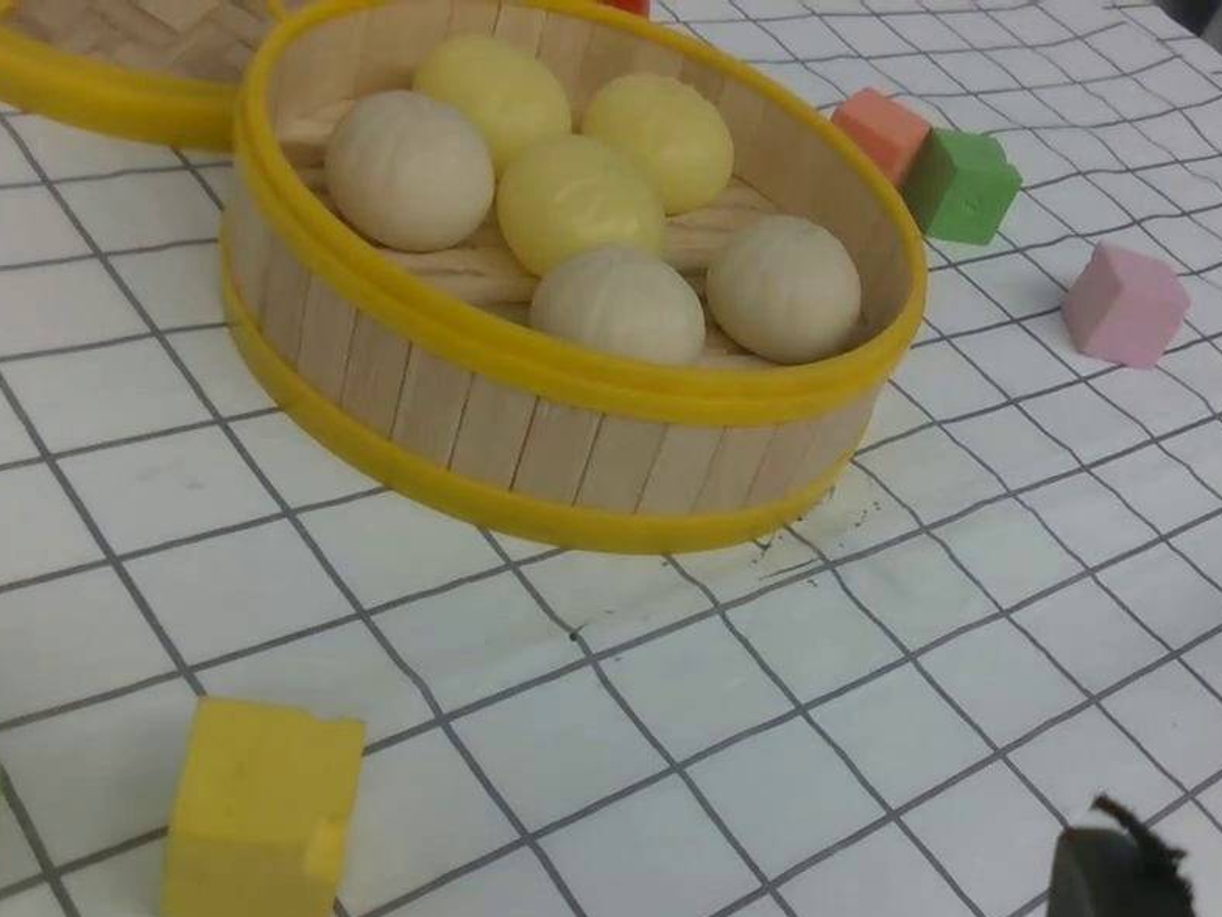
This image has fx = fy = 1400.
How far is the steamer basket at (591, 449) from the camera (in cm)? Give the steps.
Real size: about 19.2 cm
Edge pixels: (238, 164), (882, 379)
Size in the image = sqrt((882 - 238)^2 + (379 - 164)^2) = 679 px
Depth = focal length * real size / size in the image = 1400 * 19.2 / 679 = 39.6 cm
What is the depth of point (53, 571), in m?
0.344
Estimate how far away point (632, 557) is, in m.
0.414
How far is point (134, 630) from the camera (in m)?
0.339
